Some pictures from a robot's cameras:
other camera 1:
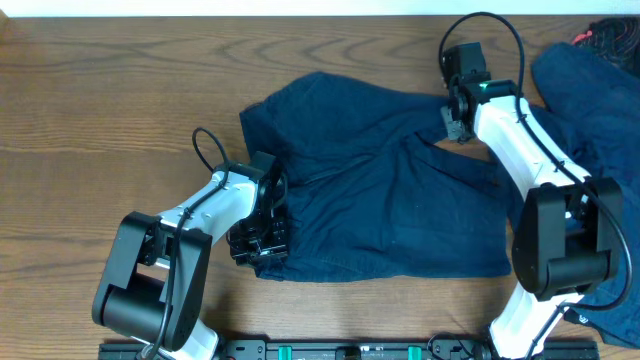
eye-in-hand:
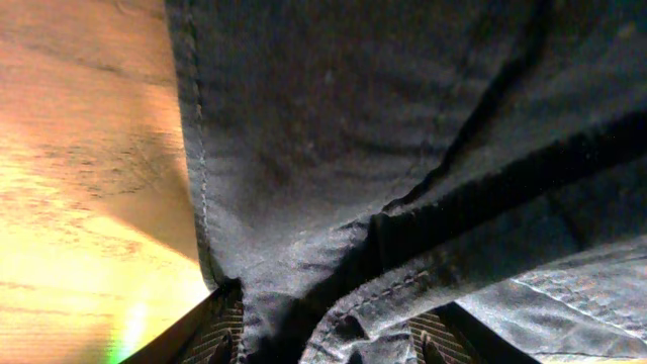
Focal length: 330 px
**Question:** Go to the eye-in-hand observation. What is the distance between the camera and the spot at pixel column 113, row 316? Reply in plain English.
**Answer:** Looks like 0.109 m.

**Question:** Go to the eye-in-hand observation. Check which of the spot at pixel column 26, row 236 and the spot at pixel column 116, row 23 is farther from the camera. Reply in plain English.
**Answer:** The spot at pixel column 26, row 236 is more distant.

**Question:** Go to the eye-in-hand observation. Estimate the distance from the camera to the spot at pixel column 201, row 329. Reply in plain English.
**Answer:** About 0.067 m.

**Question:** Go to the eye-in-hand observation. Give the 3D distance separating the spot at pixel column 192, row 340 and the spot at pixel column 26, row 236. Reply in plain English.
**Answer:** It's about 0.049 m.

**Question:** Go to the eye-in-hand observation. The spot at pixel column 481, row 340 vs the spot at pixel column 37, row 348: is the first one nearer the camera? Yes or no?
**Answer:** yes

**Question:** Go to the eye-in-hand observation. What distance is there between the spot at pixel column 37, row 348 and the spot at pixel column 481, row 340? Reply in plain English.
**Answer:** My estimate is 0.157 m.

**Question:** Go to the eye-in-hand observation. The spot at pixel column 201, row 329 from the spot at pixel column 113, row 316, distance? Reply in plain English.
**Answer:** 0.064 m

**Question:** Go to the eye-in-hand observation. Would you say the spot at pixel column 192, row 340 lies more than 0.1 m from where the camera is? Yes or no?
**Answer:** no

